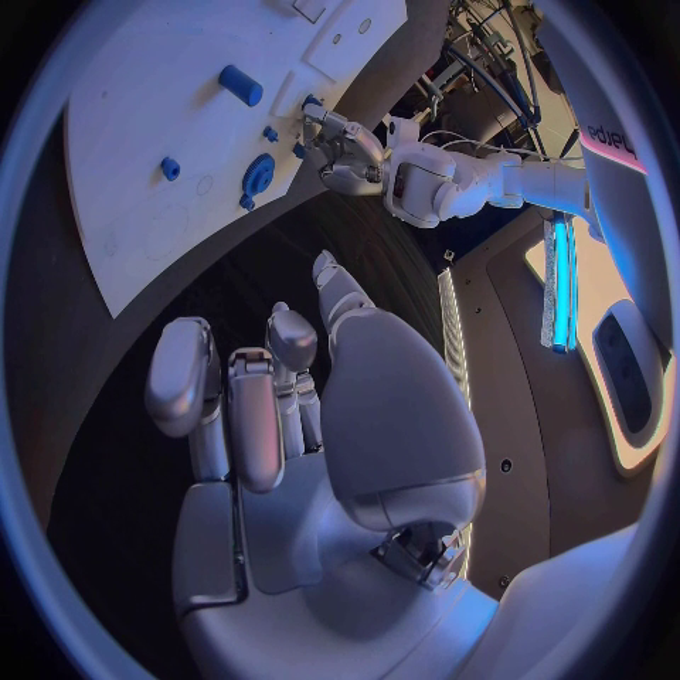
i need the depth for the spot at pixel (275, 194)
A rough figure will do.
Looks like 35 centimeters.
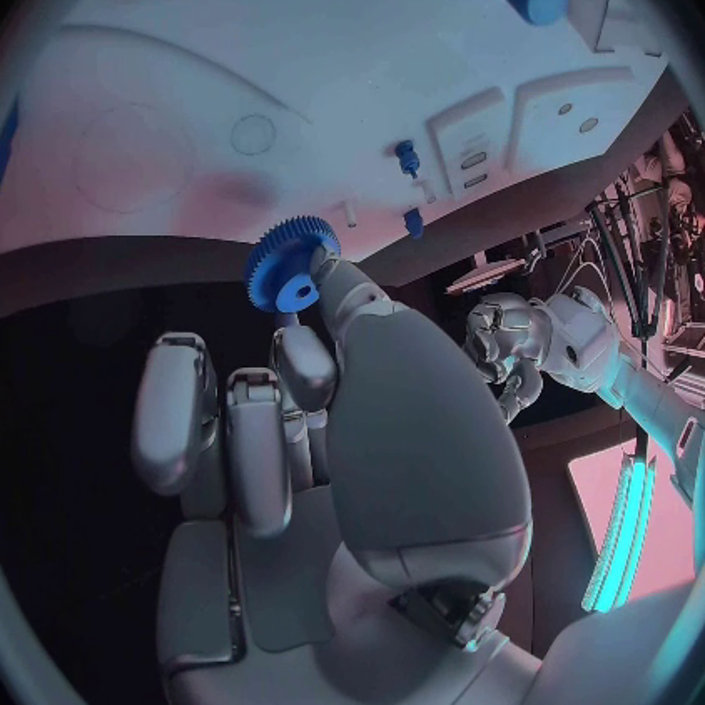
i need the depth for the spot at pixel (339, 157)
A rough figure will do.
Looks like 13 centimeters.
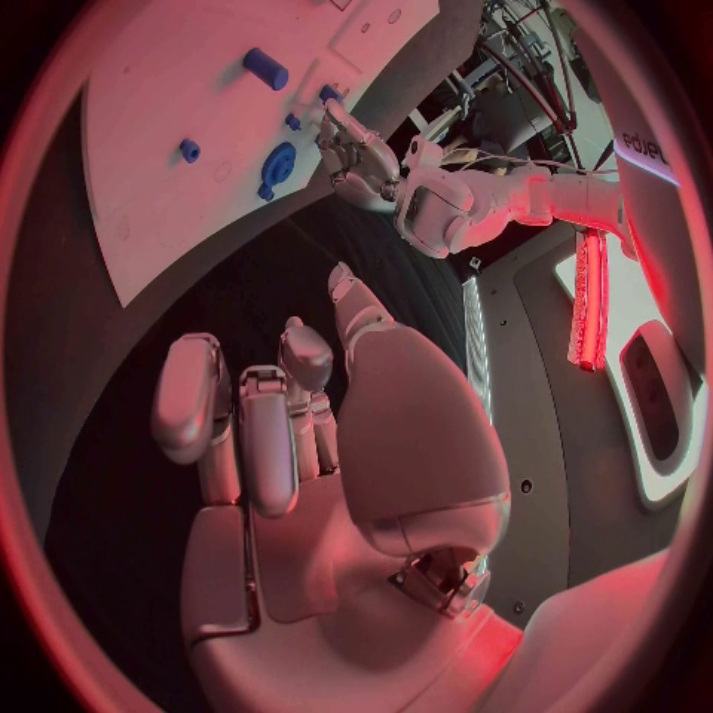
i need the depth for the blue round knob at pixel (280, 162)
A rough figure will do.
Looks like 22 centimeters.
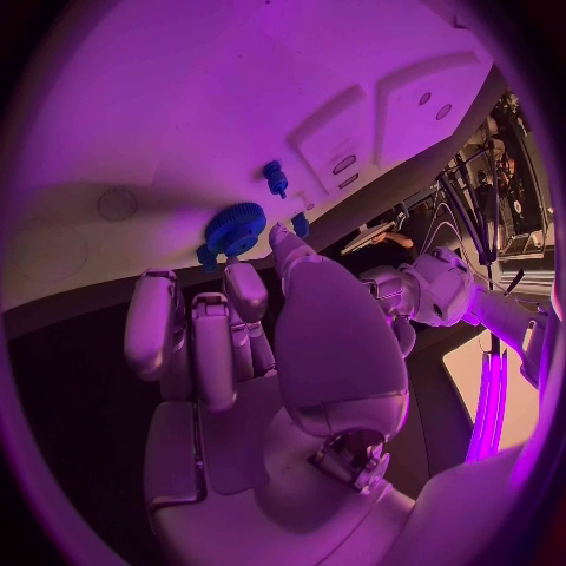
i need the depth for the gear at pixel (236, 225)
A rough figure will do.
Looks like 13 centimeters.
